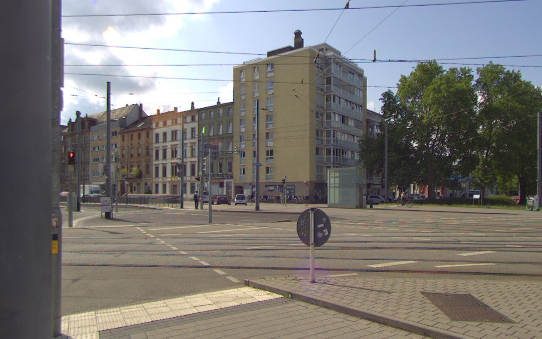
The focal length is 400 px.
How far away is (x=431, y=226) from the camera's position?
17.7 metres

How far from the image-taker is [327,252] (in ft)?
31.6

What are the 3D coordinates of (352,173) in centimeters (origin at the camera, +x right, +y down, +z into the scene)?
(888, 50, 4348)

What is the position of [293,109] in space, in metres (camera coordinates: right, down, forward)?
(3.52, -8.87, 62.39)

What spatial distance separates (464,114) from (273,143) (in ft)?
90.5

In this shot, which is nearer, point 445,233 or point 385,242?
point 385,242

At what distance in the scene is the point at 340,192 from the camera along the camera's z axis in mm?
44307

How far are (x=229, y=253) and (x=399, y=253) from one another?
4.15 metres

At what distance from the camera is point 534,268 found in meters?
7.92

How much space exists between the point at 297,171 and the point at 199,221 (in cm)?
4413

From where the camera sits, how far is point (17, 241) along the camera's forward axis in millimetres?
10884

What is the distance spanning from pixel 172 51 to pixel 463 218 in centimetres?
2396

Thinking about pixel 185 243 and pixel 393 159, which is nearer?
pixel 185 243

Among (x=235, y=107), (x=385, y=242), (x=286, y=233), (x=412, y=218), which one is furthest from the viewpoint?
(x=235, y=107)

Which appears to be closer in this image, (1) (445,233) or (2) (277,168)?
(1) (445,233)

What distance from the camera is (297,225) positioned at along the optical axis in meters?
16.9

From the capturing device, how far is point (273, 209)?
105ft

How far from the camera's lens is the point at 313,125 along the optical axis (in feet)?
199

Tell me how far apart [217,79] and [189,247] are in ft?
28.1

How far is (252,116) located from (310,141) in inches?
496

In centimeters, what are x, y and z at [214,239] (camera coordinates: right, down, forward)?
(-173, 205, 1200)

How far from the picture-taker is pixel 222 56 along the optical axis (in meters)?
2.12

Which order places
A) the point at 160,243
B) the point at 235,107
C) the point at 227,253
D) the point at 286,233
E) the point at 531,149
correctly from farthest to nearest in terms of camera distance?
the point at 235,107 → the point at 531,149 → the point at 286,233 → the point at 160,243 → the point at 227,253
